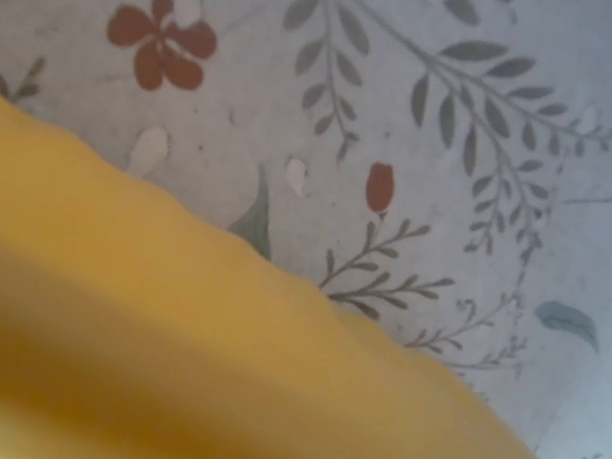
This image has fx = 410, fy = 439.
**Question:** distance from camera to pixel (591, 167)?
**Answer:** 0.094 m

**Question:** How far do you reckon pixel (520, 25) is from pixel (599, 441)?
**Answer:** 0.111 m

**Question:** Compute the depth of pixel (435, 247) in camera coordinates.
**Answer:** 0.092 m

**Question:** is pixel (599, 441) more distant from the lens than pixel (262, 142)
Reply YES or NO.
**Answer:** YES

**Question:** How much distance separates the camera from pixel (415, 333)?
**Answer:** 0.098 m

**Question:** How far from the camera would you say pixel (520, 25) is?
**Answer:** 0.082 m

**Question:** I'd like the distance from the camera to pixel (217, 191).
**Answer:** 0.080 m

